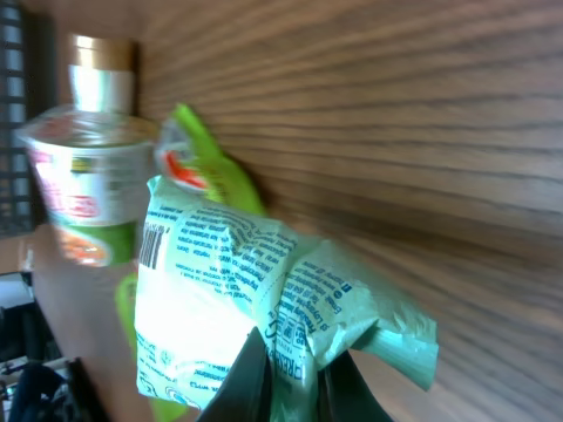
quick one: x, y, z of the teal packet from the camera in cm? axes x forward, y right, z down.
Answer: 9.5, -1.4, 1.6
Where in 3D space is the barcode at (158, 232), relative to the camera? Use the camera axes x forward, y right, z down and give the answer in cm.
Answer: 11.3, -4.0, 0.7
